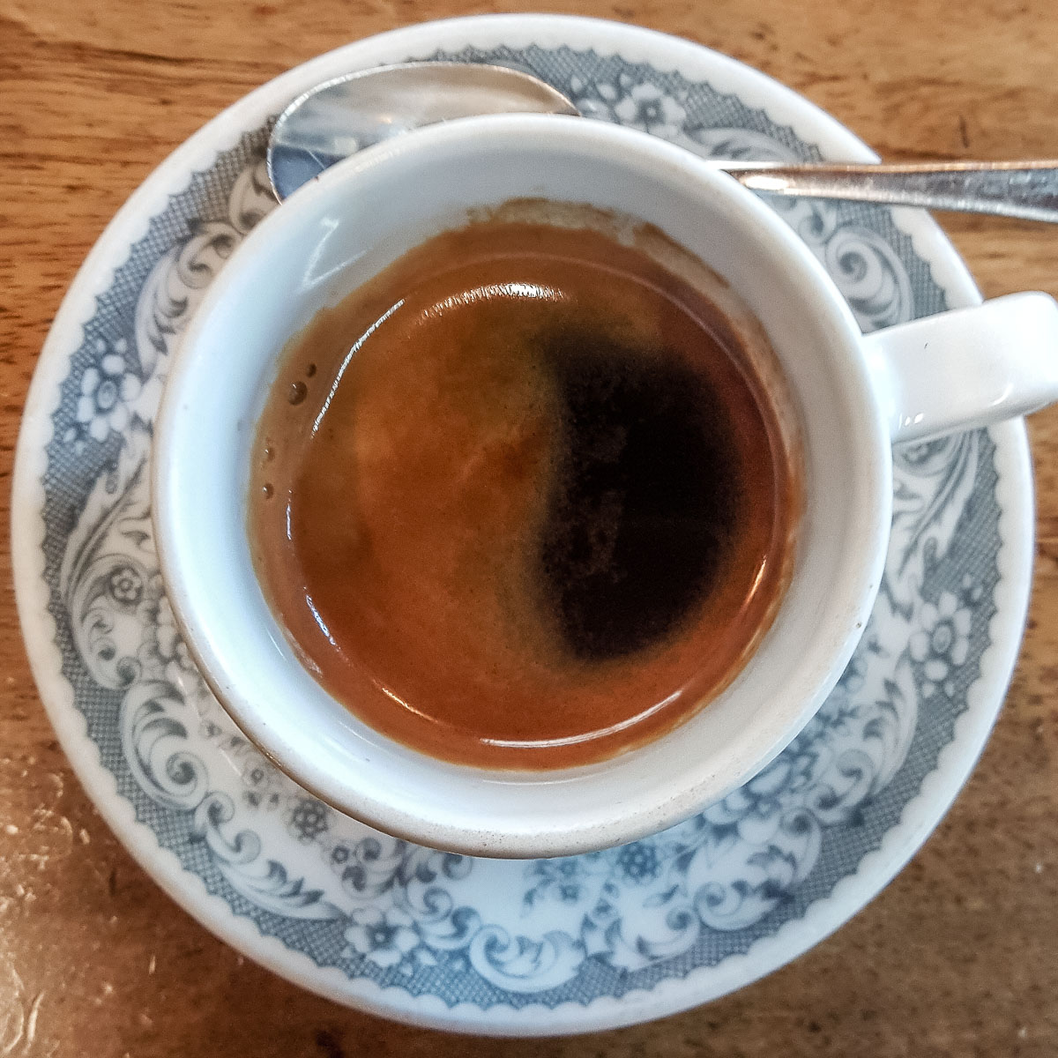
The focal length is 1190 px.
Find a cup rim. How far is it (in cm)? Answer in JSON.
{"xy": [166, 501], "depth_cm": 11.8}
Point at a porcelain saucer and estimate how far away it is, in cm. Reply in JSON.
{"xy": [465, 904], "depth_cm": 14.1}
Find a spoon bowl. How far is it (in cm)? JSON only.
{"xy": [395, 111], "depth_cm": 14.3}
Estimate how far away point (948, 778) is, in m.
0.139
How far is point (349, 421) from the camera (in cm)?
15.4
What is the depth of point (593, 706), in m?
0.151
